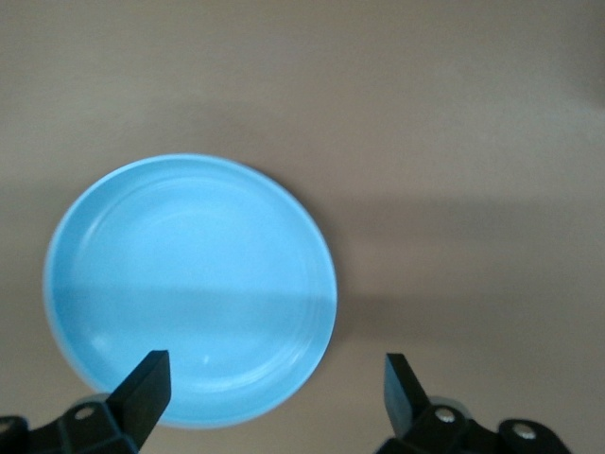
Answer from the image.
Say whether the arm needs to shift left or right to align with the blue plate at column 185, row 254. The blue plate at column 185, row 254? left.
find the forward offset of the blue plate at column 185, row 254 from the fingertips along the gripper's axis The blue plate at column 185, row 254: 0.105 m.
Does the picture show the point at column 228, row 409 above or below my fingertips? The point at column 228, row 409 appears below the fingertips in the picture.
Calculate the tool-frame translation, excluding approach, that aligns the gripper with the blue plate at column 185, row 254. Shift 0.074 m to the left and 0.029 m up.
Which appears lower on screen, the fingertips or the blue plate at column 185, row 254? The fingertips are lower in the picture.
